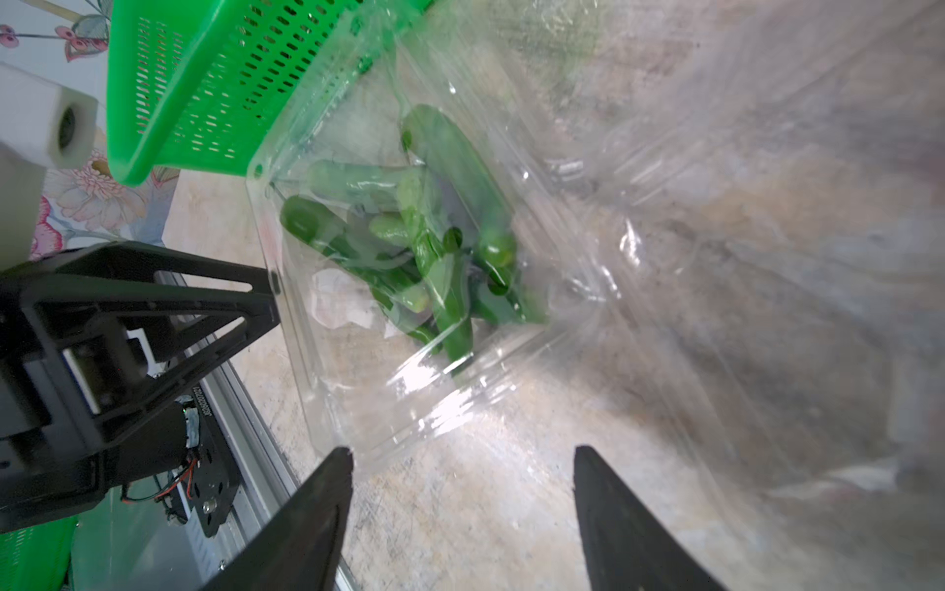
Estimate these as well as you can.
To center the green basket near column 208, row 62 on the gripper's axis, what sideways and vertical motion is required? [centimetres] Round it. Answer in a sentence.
Aligning the claw with the green basket near column 208, row 62 in the gripper frame takes 15 cm left and 11 cm up.
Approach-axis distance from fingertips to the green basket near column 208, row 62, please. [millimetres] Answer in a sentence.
The gripper's remaining advance to be level with the green basket near column 208, row 62 is 157 mm.
